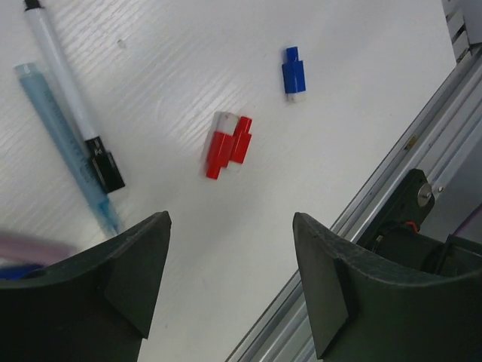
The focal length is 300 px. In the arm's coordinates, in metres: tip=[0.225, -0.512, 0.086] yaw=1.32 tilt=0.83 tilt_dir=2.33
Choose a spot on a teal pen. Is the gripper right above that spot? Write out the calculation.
Teal pen: at (35, 87)
Going straight down, the gripper lands at: (184, 189)
Error right in the image ≈ -0.079 m
Error up in the image ≈ 0.066 m
Image right, in the arm's axes = (cos(yaw), sin(yaw)) = (cos(1.32), sin(1.32)) = (0.248, 0.969)
Image up, in the arm's axes = (-sin(yaw), cos(yaw)) = (-0.969, 0.248)
Move = error right × image right + error up × image up = -0.079 × (0.248, 0.969) + 0.066 × (-0.969, 0.248) = (-0.084, -0.060) m
Target = tip + move = (0.225, -0.512) + (-0.084, -0.060) = (0.141, -0.572) m
Distance to move = √((-0.084)² + (-0.060)²) = 0.103 m
Lined up (within 0.02 m)? 0.103 ≥ 0.02, so no
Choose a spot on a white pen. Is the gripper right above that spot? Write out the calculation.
White pen: at (102, 161)
Going straight down, the gripper lands at: (184, 189)
Error right in the image ≈ -0.052 m
Error up in the image ≈ 0.026 m
Image right, in the arm's axes = (cos(yaw), sin(yaw)) = (cos(1.32), sin(1.32)) = (0.248, 0.969)
Image up, in the arm's axes = (-sin(yaw), cos(yaw)) = (-0.969, 0.248)
Move = error right × image right + error up × image up = -0.052 × (0.248, 0.969) + 0.026 × (-0.969, 0.248) = (-0.038, -0.044) m
Target = tip + move = (0.225, -0.512) + (-0.038, -0.044) = (0.187, -0.556) m
Distance to move = √((-0.038)² + (-0.044)²) = 0.058 m
Lined up (within 0.02 m)? 0.058 ≥ 0.02, so no
